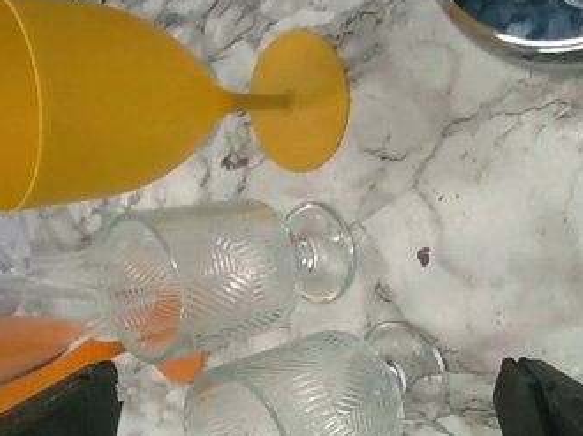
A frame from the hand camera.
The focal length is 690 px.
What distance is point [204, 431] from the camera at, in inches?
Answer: That's 11.2 in.
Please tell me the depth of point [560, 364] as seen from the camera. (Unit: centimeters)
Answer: 28.8 cm, roughly.
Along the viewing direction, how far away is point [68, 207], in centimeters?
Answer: It's about 58.8 cm away.
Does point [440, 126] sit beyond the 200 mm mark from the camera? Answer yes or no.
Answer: yes
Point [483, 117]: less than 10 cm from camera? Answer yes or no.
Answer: no
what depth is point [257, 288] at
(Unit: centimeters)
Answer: About 32.3 cm.
